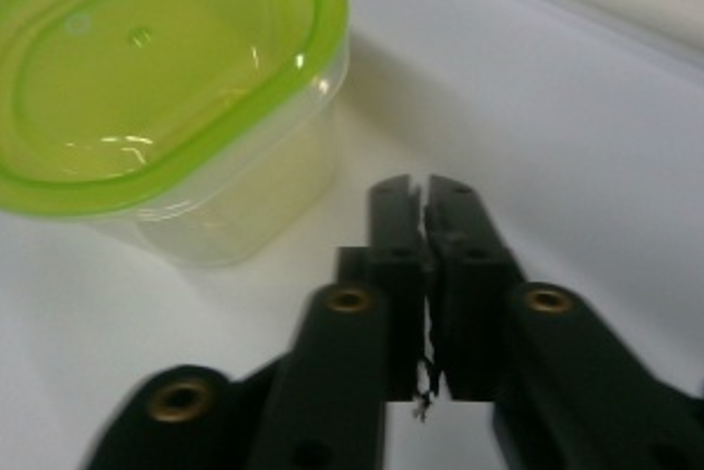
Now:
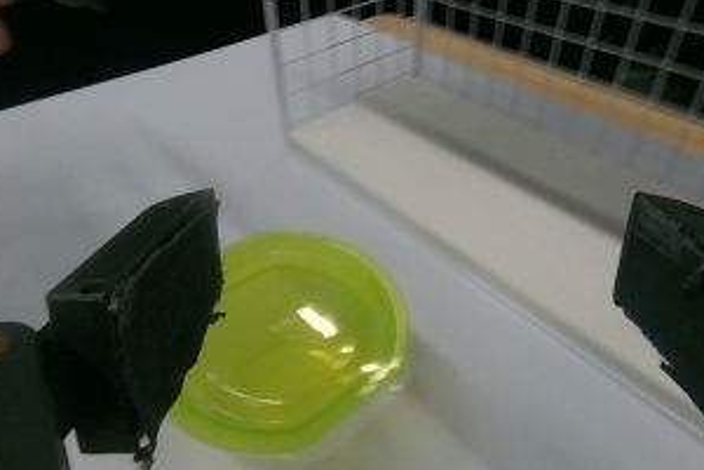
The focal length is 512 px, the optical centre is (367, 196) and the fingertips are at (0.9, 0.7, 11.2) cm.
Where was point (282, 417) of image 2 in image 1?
[139, 159]
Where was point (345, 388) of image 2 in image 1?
[233, 102]
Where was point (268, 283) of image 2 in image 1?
out of view
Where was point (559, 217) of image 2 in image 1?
out of view
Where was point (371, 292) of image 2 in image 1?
out of view
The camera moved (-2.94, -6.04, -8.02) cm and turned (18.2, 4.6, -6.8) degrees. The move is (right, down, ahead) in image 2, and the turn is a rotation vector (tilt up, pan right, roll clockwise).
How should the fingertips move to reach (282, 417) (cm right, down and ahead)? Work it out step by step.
Same point in image 1: (139, 159)
Lens distortion: small
With the camera's turn undone = (139, 159) rotated by (-18.2, -4.6, 6.8) degrees = (79, 294)
Disparity in x = 79 − 282 = -203 px
Pixels from centre = 79 − 367 = -288 px
Depth = (focal length × move right − pixels from centre × move ahead) / disparity = (512 × (-2.94) − (-288) × (-8.02)) / (-203) = (-1505.28 − 2309.76) / (-203) = -3815.04 / (-203) = 18.8 cm
Right of the camera = (x − centre x) × depth / focal length = (282 − 367) × 18.8 / 512 = -3.1 cm
Down from the camera = (y − centre y) × depth / focal length = (417 − 196) × 18.8 / 512 = 8.1 cm
From the fingertips = (right, down, depth) − fingertips = (-3.1, 8.1, 18.8) − (0.9, 0.7, 11.2) = (-4.0, 7.4, 7.6) cm
Would closing now pinch that exact spot? no
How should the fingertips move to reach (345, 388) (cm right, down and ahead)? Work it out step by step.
Same point in image 1: (233, 102)
Lens distortion: small
With the camera's turn undone = (233, 102) rotated by (-18.2, -4.6, 6.8) degrees = (192, 248)
Disparity in x = 192 − 345 = -153 px
Pixels from centre = 192 − 367 = -175 px
Depth = (focal length × move right − pixels from centre × move ahead) / disparity = (512 × (-2.94) − (-175) × (-8.02)) / (-153) = (-1505.28 − 1403.5) / (-153) = -2908.78 / (-153) = 19.0 cm
Right of the camera = (x − centre x) × depth / focal length = (345 − 367) × 19.0 / 512 = -0.8 cm
Down from the camera = (y − centre y) × depth / focal length = (388 − 196) × 19.0 / 512 = 7.1 cm
From the fingertips = (right, down, depth) − fingertips = (-0.8, 7.1, 19.0) − (0.9, 0.7, 11.2) = (-1.7, 6.4, 7.8) cm
Would closing now pinch that exact spot? no
